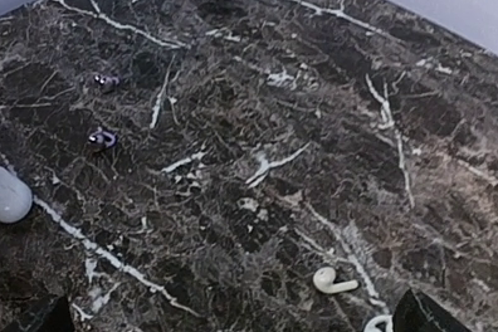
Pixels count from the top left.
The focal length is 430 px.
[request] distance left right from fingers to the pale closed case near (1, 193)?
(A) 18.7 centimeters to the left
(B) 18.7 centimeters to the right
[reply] (A)
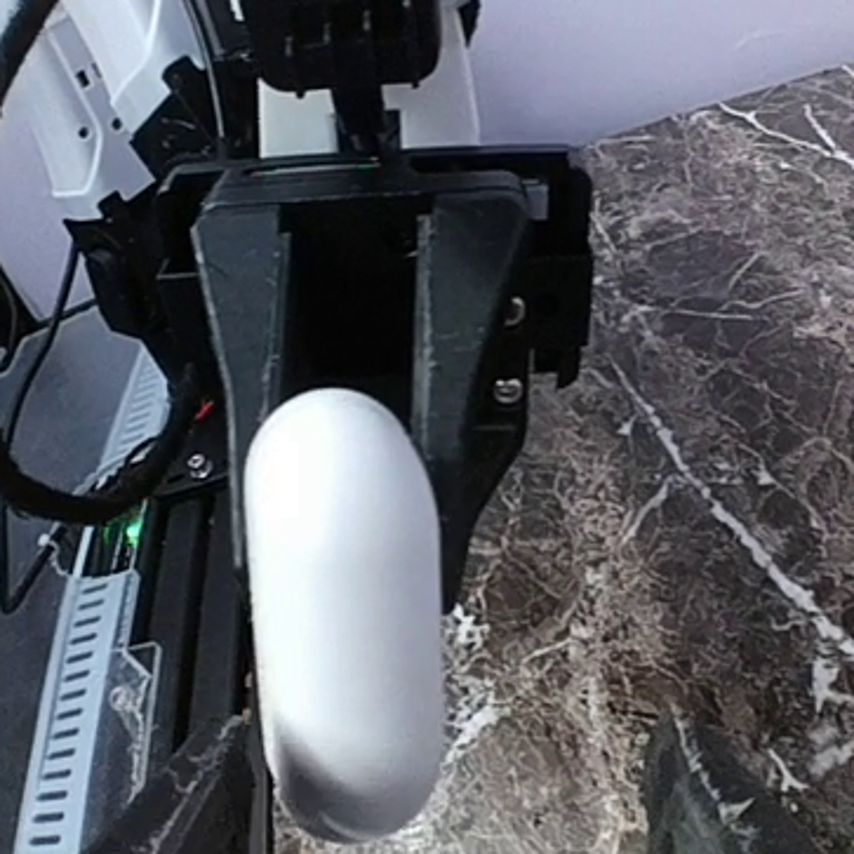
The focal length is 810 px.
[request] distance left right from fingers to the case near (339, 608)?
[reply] 1.3 centimeters to the left
